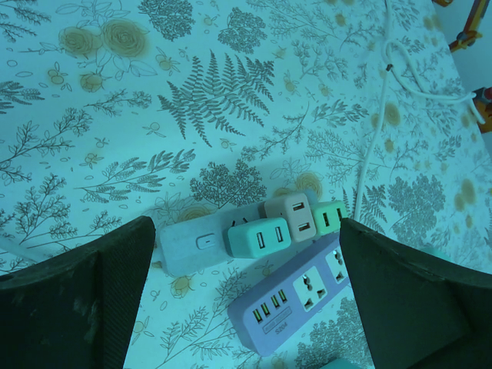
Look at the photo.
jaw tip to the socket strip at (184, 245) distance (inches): 4.7
